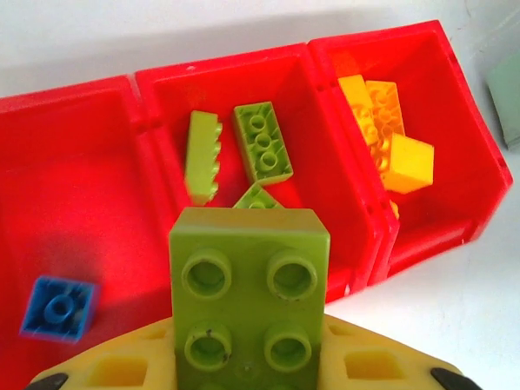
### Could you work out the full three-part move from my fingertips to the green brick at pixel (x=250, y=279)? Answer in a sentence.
It's 0.000 meters to the right, 0.029 meters up and 0.013 meters back.

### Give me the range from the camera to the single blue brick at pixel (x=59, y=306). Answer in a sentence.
The depth is 0.202 meters.

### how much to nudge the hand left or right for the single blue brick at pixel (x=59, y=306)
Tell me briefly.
About 0.111 meters to the left, I think.

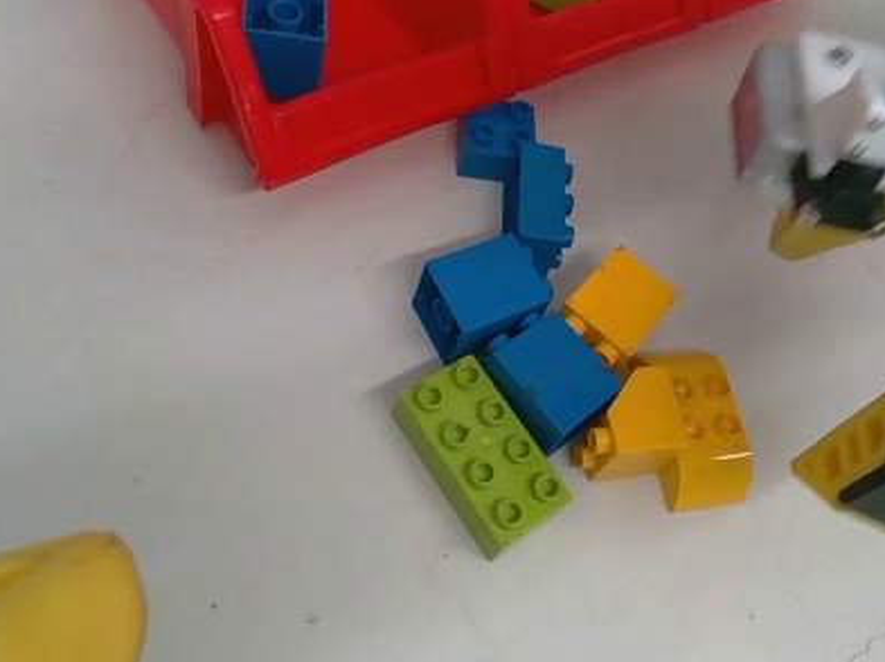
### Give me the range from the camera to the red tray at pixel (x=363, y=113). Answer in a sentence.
The depth is 0.342 meters.

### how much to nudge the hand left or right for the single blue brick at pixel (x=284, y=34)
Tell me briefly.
About 0.113 meters to the left, I think.

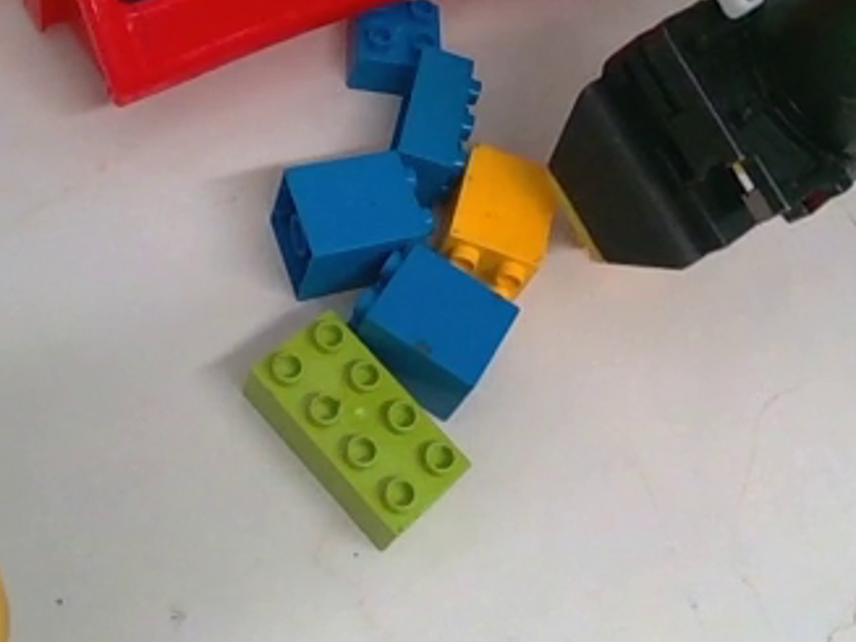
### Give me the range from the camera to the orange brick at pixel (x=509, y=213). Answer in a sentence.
The depth is 0.335 meters.

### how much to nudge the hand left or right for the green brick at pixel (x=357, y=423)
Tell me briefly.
About 0.042 meters to the left, I think.

